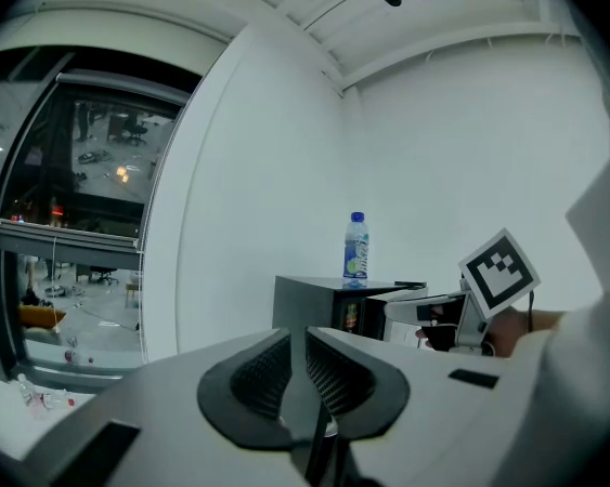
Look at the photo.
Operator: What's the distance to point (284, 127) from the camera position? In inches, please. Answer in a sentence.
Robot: The range from the camera to point (284, 127) is 28.3 inches.
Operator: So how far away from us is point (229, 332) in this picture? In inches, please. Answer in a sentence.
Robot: In this image, the depth of point (229, 332) is roughly 19.4 inches.
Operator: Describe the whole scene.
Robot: A black two-fingered gripper points into a room with plain white walls, where a clear bottle stands on a dark box-like object. To the right is a device carrying a square black-and-white marker, with part of a hand or arm near it. On the left, a dark window reflects or shows a room with chairs and scattered items on the floor.
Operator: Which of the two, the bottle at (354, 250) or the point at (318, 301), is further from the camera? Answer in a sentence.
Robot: In terms of distance to the camera, between the bottle at (354, 250) and the point at (318, 301) the larger belongs to the bottle.
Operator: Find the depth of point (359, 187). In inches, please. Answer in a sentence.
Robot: Relative to the camera, point (359, 187) sits at a depth of 41.6 inches.
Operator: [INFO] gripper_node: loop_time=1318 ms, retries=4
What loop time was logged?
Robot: 1318 ms
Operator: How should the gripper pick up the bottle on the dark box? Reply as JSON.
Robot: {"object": "bottle", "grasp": "around the middle of the body, from the side", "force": "gentle, to avoid squashing it", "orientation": "keep upright"}
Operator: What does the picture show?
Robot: A wide-angle view past a black gripper shows a blue-capped bottle standing on a dark box-like surface in a white-walled room.
